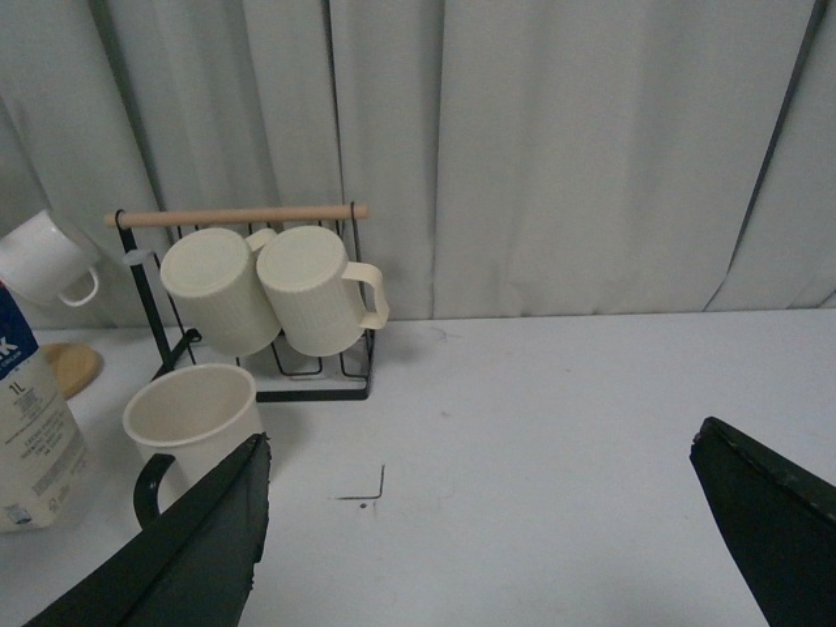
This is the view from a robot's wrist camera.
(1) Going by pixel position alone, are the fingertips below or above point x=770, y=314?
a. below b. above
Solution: a
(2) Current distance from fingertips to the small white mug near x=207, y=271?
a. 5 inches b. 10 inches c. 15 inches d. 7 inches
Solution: c
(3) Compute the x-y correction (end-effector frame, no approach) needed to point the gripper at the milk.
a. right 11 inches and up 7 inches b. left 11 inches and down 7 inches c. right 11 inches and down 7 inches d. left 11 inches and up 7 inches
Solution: b
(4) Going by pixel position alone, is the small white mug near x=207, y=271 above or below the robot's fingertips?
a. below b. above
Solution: b
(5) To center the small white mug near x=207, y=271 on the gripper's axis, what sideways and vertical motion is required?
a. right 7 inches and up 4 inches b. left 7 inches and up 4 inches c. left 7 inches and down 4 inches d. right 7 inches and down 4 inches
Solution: c
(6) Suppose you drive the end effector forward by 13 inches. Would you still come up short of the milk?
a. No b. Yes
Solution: a
